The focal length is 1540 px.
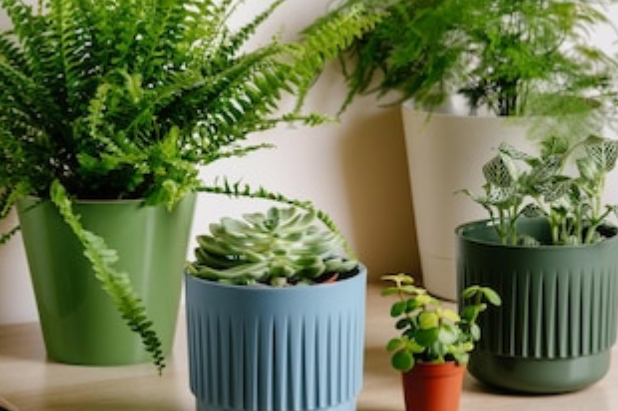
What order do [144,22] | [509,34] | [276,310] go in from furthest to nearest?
[509,34] → [144,22] → [276,310]

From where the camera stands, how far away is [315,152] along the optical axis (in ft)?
5.08

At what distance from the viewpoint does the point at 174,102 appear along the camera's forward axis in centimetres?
124

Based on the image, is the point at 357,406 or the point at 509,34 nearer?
the point at 357,406

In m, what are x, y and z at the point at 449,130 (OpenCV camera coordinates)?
(0.13, -0.07, 1.45)

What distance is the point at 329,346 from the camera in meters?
1.04

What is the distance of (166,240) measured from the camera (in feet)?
4.08

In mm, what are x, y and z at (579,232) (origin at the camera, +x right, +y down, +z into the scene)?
(210, 21, 1208)

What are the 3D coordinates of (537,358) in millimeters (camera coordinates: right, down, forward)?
(172, 115, 1176)

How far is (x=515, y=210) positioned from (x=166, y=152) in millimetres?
278

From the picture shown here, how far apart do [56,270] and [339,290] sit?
0.29m

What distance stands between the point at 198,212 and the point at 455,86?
0.28 meters

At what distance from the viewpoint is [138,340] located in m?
1.26

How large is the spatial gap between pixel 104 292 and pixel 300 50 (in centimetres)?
25

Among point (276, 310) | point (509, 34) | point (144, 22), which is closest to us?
point (276, 310)

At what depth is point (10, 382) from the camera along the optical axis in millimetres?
1218

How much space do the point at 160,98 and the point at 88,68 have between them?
3.0 inches

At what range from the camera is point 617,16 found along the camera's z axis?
5.47 feet

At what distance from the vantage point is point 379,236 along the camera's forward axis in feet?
5.25

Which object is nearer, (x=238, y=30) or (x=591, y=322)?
(x=591, y=322)

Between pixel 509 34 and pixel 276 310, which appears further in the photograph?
pixel 509 34

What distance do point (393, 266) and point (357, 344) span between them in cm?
56

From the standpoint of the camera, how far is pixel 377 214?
1.59m
